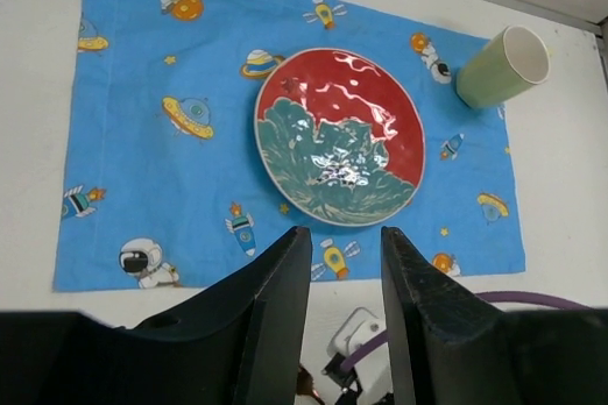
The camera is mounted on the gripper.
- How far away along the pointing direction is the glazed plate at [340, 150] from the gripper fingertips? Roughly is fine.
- 29 centimetres
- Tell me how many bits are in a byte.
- Eight bits
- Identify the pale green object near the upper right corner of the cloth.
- It is a cup.
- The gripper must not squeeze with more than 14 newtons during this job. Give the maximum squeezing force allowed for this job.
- The maximum squeezing force allowed is 14 newtons.
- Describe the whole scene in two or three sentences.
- A blue cloth printed with astronauts, rockets and flying saucers lies on a white surface. A glossy red and green plate sits on the cloth, and a pale green cup is near its upper right corner. Two dark gripper fingers reach in from the bottom of the view, with a purple cable near them.
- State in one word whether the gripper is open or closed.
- Open
